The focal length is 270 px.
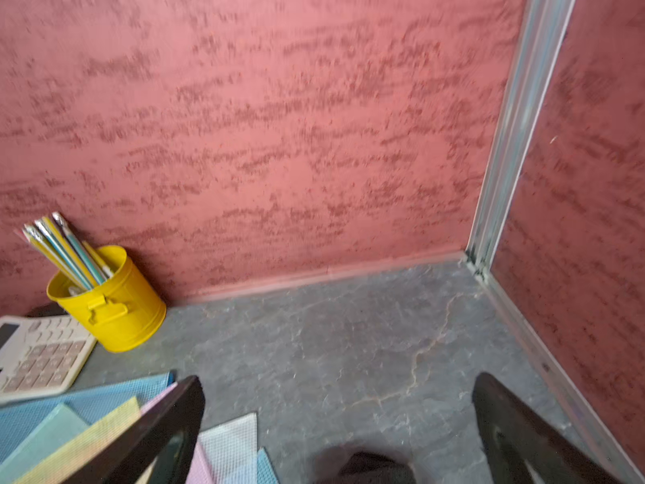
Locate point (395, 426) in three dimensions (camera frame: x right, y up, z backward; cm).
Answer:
(8.2, -19.1, -29.9)

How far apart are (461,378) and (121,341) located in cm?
47.2

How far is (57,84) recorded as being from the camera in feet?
0.99

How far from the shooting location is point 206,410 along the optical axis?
1.127ft

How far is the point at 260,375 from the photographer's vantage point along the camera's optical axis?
0.37 metres

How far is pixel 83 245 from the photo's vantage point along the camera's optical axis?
0.39m

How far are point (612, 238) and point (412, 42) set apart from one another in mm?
285

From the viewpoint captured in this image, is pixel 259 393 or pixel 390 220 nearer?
pixel 259 393

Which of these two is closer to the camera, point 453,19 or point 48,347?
point 453,19

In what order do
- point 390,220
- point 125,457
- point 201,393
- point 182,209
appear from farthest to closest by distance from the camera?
point 390,220, point 182,209, point 201,393, point 125,457

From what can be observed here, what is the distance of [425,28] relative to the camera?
0.30m

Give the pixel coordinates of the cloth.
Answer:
[372,468]

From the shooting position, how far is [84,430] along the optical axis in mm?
350

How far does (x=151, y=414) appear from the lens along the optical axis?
3.09 inches

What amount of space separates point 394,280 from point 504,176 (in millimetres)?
218

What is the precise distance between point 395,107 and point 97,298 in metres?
0.45

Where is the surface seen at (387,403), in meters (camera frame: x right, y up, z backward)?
(0.077, -0.177, -0.317)

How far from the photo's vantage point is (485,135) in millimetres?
381
